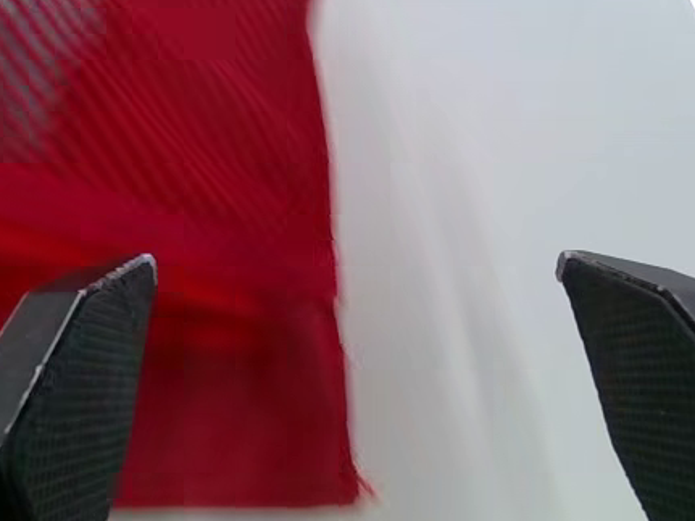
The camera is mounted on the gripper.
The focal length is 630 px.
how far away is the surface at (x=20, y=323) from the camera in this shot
Somewhere near 6.6 centimeters.
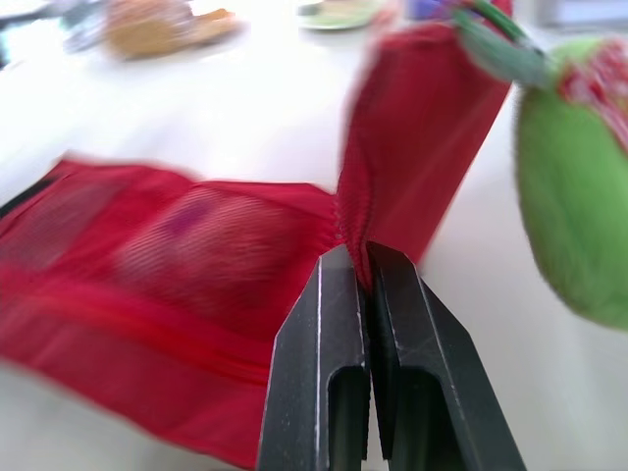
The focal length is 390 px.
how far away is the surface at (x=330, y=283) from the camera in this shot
Somewhere near 7.0 centimeters.
